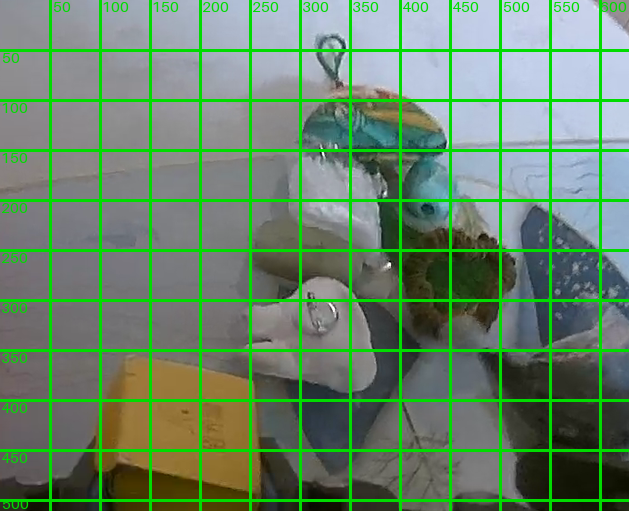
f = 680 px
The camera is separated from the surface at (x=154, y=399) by 12 centimetres.
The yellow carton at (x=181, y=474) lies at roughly 11 centimetres from the camera.
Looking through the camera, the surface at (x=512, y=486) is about 28 centimetres away.
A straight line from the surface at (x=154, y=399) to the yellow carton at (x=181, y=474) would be 2 centimetres long.
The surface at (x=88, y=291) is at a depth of 28 centimetres.
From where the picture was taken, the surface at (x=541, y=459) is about 16 centimetres away.
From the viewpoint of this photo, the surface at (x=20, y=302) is 27 centimetres away.
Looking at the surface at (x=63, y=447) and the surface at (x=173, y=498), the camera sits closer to the surface at (x=173, y=498).
